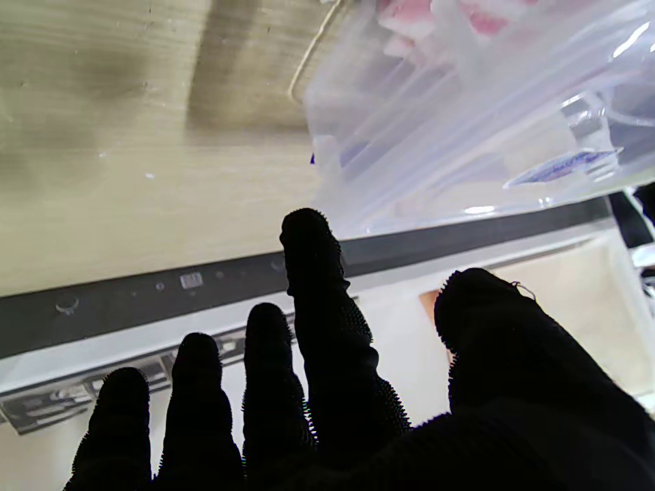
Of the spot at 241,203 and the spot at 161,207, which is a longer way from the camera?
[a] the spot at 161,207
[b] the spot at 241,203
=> b
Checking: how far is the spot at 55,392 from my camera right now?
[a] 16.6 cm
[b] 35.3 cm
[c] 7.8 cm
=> b
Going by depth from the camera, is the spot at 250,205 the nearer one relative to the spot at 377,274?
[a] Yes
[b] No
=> a
